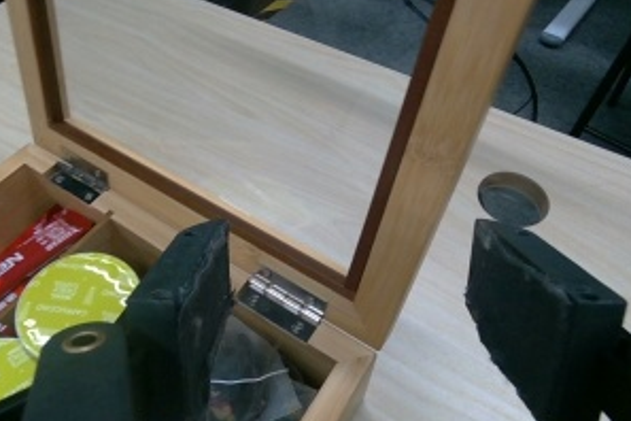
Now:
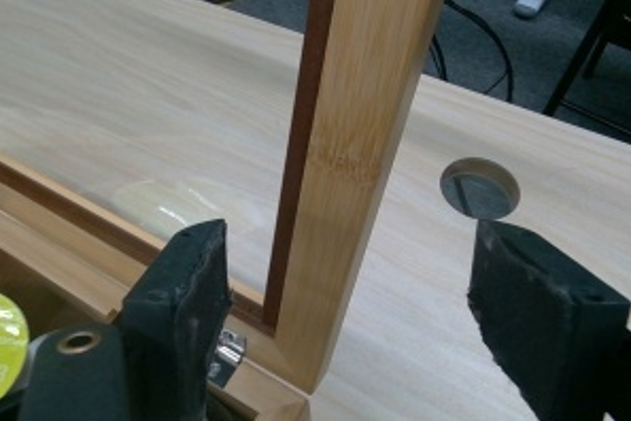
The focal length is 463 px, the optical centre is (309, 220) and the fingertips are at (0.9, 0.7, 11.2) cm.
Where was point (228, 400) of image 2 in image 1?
[306, 355]
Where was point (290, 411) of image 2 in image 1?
[362, 362]
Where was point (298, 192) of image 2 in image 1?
[393, 179]
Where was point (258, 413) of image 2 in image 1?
[336, 362]
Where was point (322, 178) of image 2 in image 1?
[415, 168]
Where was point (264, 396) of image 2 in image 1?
[341, 349]
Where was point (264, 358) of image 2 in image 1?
[342, 318]
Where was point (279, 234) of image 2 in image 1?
[372, 212]
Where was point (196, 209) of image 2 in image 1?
[259, 204]
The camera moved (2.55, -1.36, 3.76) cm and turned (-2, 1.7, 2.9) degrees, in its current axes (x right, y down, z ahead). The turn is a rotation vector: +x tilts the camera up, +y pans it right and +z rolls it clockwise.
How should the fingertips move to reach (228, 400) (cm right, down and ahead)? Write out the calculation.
In image 1: (306, 355)
Lens distortion: small
With the camera's turn undone = (306, 355) rotated by (2, -1.7, -2.9) degrees = (299, 338)
Shift in x = 299 - 228 = 71 px
Pixels from centre = 299 - 309 = -10 px
Depth = (focal length × move right - pixels from centre × move ahead) / shift = (463 × 2.55 - (-10) × 3.76) / 71 = (1180.65 - (-37.6)) / 71 = 1218.25 / 71 = 17.2 cm
Right of the camera = (x - centre x) × depth / focal length = (228 - 309) × 17.2 / 463 = -3.0 cm
Down from the camera = (y - centre y) × depth / focal length = (400 - 220) × 17.2 / 463 = 6.7 cm
From the fingertips = (right, down, depth) - fingertips = (-3.0, 6.7, 17.2) - (0.9, 0.7, 11.2) = (-3.9, 6.0, 6.0) cm
Between the fingers? no
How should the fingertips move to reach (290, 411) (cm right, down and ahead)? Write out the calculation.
In image 1: (362, 362)
Lens distortion: small
With the camera's turn undone = (362, 362) rotated by (2, -1.7, -2.9) degrees = (354, 342)
Shift in y = 342 - 411 = -69 px
Pixels from centre = 342 - 220 = 122 px
Depth = (focal length × move down - pixels from centre × move ahead) / shift = (463 × (-1.36) - 122 × 3.76) / (-69) = (-629.68 - 458.72) / (-69) = -1088.4 / (-69) = 15.8 cm
Right of the camera = (x - centre x) × depth / focal length = (290 - 309) × 15.8 / 463 = -0.6 cm
Down from the camera = (y - centre y) × depth / focal length = (411 - 220) × 15.8 / 463 = 6.5 cm
From the fingertips = (right, down, depth) - fingertips = (-0.6, 6.5, 15.8) - (0.9, 0.7, 11.2) = (-1.5, 5.8, 4.6) cm
Between the fingers? no
